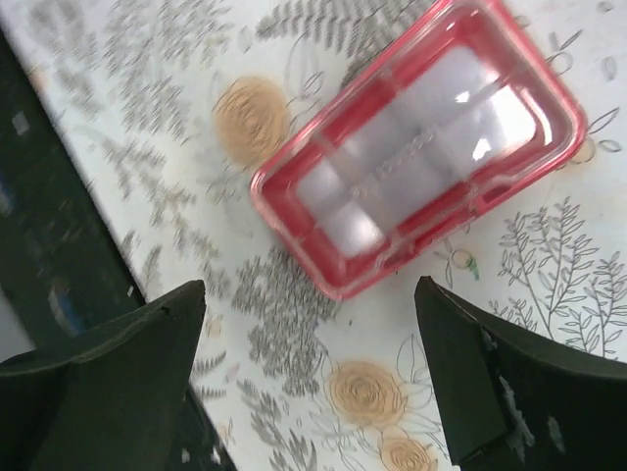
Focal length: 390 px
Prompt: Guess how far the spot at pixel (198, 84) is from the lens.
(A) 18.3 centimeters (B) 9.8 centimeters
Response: A

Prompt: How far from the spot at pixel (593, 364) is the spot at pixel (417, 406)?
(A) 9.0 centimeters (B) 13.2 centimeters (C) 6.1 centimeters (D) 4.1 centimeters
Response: B

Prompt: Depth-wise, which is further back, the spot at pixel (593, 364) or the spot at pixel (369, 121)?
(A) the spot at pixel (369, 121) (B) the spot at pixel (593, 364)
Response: A

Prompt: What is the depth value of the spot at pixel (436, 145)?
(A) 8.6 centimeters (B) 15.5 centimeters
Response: B

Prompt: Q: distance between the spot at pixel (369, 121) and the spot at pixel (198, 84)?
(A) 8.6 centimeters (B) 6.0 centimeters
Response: A

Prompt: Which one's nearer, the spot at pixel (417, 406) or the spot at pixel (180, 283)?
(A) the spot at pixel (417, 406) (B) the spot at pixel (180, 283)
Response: A

